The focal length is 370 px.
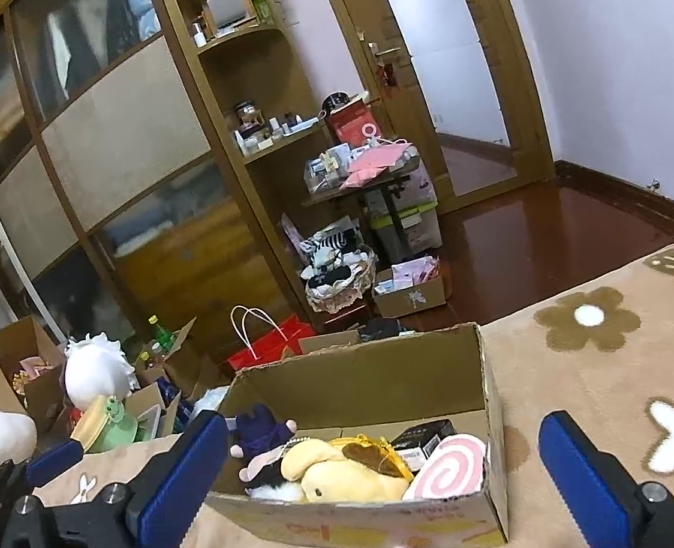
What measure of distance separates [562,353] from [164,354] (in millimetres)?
1183

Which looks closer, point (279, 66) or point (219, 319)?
point (279, 66)

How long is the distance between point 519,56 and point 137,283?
2.129 meters

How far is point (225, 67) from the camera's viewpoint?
1.230 metres

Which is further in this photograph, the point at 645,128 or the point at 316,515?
the point at 645,128

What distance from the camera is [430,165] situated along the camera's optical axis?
1786 mm

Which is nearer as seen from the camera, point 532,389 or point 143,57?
point 532,389

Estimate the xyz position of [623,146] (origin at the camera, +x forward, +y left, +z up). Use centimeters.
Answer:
(120.3, -123.0, 61.0)

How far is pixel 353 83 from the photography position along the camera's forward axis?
159.0cm

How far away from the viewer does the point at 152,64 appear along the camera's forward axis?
99.2 cm

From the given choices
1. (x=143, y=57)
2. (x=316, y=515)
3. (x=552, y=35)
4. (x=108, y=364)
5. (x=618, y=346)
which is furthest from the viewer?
(x=552, y=35)

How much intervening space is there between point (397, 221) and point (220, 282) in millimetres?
721

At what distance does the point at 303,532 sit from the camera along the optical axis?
237mm

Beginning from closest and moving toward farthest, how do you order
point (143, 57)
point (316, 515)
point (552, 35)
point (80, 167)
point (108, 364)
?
point (316, 515) < point (108, 364) < point (143, 57) < point (80, 167) < point (552, 35)

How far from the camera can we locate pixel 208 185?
1.282 meters

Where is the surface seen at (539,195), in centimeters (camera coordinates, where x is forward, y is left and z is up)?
(172.4, -105.9, 43.8)

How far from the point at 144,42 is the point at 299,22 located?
781 millimetres

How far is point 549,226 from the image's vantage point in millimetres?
1431

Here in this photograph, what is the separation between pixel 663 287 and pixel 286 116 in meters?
1.341

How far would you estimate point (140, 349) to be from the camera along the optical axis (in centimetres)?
142.8

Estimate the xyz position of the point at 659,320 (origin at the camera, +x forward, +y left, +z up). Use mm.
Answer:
(273, -332, -41)

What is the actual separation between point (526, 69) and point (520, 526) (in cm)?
206.4

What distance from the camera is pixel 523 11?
1400 millimetres
